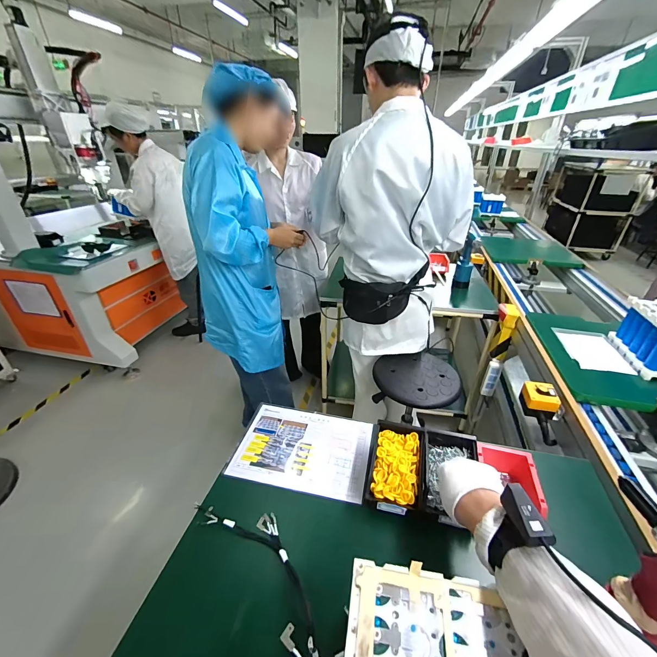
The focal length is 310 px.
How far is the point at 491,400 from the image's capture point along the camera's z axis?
54.68 inches

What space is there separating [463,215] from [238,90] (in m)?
0.853

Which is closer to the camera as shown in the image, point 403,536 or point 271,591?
point 271,591

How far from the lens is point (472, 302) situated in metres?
1.541

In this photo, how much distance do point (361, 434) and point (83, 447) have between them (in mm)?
1857

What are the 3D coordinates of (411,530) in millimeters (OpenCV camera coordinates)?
(152, 367, 556)

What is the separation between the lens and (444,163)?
0.886 meters

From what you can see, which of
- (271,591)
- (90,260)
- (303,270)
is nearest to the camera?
(271,591)

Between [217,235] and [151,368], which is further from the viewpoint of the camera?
[151,368]

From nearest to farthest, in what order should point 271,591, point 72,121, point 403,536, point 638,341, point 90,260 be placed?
point 271,591 → point 403,536 → point 638,341 → point 90,260 → point 72,121

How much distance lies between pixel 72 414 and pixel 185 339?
848 millimetres

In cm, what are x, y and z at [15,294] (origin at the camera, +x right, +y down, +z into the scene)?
(-180.0, -19.1, 186.7)

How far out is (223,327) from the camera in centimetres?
125.9

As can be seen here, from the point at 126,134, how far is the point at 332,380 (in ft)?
6.135

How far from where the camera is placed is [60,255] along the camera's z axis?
194.5 cm

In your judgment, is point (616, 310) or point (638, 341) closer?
point (638, 341)

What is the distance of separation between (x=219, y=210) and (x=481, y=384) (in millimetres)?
1261

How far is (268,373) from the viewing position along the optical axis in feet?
4.455

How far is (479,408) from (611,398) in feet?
2.256

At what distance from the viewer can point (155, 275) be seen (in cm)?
228.2

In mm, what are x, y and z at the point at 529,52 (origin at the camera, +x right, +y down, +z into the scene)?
(1266, -1727, 1995)

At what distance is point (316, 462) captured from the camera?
69.3cm

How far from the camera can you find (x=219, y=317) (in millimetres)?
1242
